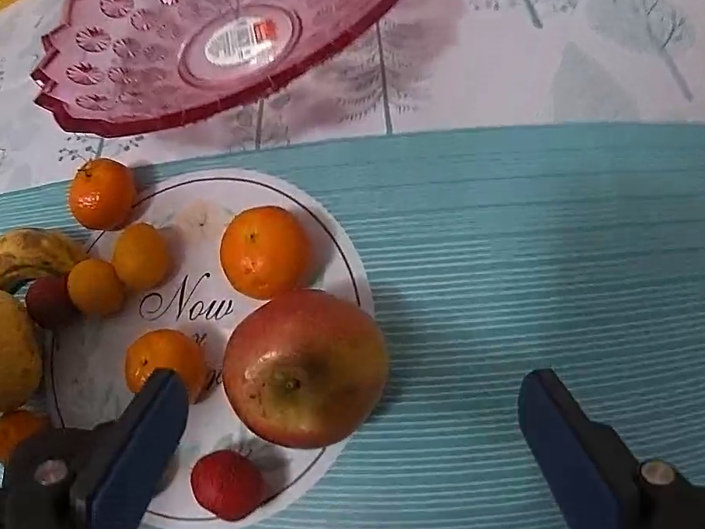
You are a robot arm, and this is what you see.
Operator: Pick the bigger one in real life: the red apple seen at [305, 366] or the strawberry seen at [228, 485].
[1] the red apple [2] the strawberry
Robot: [1] the red apple
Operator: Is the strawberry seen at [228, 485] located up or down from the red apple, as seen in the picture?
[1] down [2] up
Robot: [1] down
